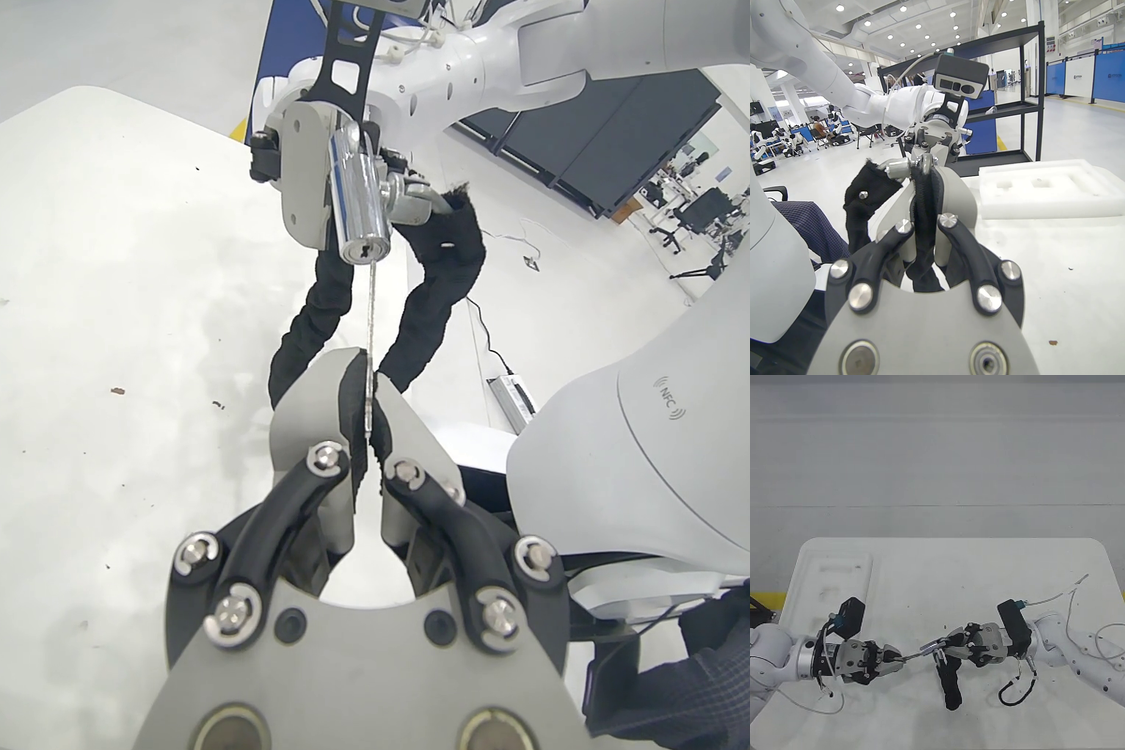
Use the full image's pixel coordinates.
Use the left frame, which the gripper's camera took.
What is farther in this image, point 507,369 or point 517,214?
point 517,214

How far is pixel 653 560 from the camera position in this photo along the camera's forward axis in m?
0.312

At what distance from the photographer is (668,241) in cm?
476.5

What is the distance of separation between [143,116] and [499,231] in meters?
2.577

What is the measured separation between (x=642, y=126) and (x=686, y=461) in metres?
4.566

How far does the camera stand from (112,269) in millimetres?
353

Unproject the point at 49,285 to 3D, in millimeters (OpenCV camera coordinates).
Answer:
(-310, -86, 314)

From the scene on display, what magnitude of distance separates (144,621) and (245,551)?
0.749 ft

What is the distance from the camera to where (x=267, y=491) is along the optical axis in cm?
29.7

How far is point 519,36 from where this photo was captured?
35.0 centimetres

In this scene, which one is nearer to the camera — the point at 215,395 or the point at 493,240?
the point at 215,395

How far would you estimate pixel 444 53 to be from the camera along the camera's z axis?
325 millimetres

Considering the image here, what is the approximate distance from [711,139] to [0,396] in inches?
264.37

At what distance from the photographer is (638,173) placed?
3625 mm

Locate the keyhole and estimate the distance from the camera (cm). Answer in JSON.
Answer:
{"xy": [364, 251], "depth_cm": 12.2}

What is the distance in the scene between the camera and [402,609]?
6.3 cm

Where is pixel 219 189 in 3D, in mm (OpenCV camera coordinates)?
(-228, -271, 503)

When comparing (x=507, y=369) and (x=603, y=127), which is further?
(x=603, y=127)
